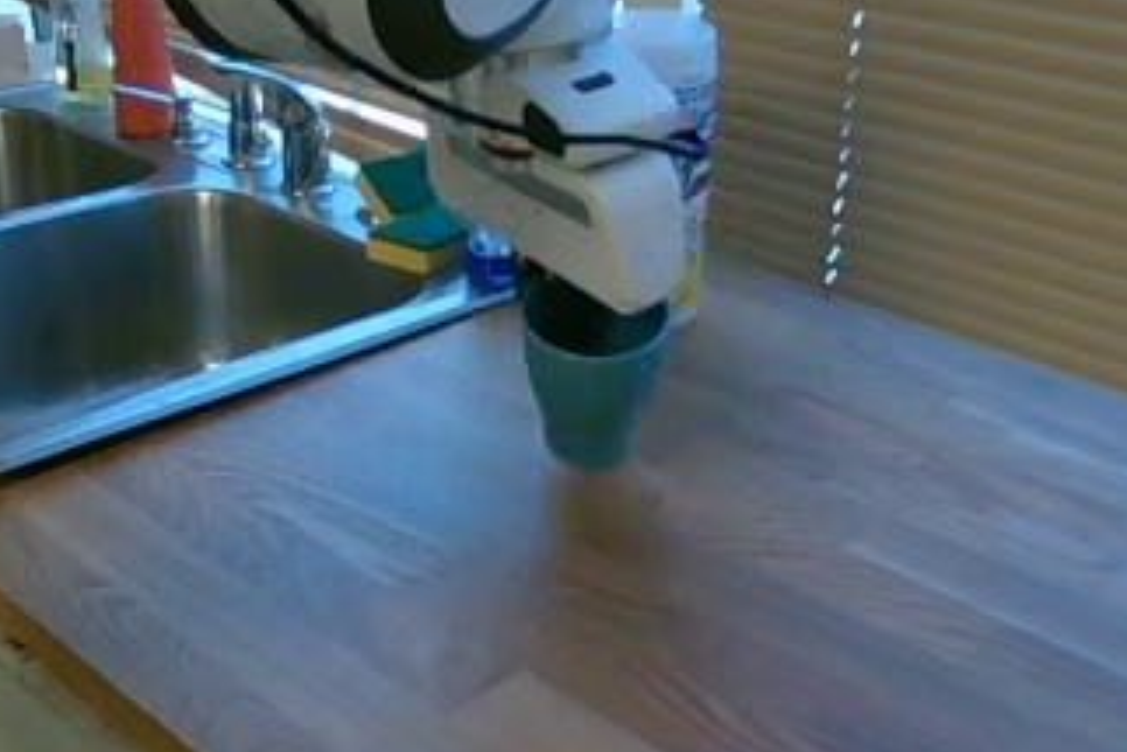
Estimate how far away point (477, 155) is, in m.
0.77
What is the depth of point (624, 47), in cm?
68.5
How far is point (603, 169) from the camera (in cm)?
65.8
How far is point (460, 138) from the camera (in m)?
0.78
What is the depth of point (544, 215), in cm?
72.3
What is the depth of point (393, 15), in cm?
56.5
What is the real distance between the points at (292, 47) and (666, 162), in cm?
18.3
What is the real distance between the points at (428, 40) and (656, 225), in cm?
15.0
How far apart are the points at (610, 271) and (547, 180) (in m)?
0.06
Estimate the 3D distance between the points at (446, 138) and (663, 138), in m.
0.17
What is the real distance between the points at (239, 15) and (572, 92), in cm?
15.6
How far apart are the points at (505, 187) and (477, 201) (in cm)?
3.8
